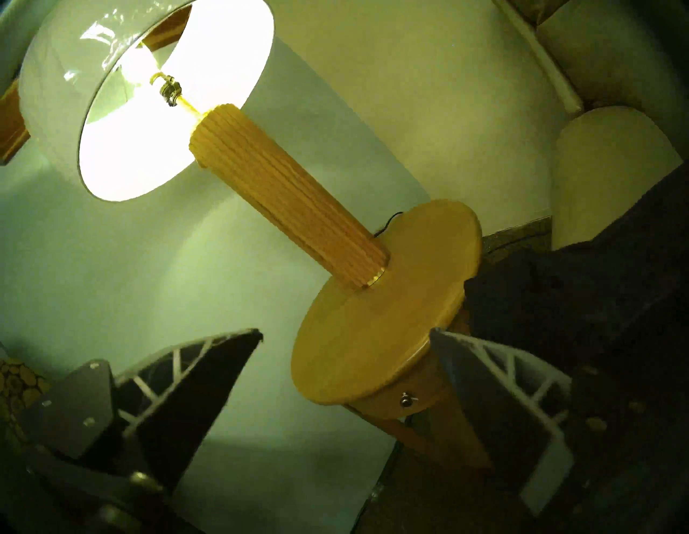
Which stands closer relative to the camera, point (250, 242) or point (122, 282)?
point (122, 282)

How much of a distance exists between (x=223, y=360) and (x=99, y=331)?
0.731 metres

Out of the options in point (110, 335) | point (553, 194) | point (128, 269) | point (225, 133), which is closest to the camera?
point (553, 194)

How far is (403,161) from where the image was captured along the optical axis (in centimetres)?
124.4

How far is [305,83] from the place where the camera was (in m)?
1.048

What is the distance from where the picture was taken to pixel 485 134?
950mm

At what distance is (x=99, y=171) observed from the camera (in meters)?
0.364

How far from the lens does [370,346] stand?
0.394 meters

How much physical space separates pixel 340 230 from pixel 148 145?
1.426ft

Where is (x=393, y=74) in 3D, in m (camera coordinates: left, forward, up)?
(-0.208, 0.953, 0.735)

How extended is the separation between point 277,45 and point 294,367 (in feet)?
4.171

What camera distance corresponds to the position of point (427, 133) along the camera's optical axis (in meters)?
1.077

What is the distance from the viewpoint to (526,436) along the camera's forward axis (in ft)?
0.181

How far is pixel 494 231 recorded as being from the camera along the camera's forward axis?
1.270 metres

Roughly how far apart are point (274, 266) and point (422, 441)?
2.052ft

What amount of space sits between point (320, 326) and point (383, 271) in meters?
0.195

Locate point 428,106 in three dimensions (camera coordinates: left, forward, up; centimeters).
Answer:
(-35.0, 98.6, 62.1)

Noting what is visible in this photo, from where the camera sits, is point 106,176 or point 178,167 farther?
point 178,167

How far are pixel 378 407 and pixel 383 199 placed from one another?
912 mm

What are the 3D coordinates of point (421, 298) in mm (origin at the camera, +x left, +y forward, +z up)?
(-118, 379, -54)

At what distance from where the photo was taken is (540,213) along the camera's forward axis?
1059mm

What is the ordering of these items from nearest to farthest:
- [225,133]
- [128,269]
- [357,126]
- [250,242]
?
1. [225,133]
2. [128,269]
3. [250,242]
4. [357,126]

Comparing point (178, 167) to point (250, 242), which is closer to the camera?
point (178, 167)
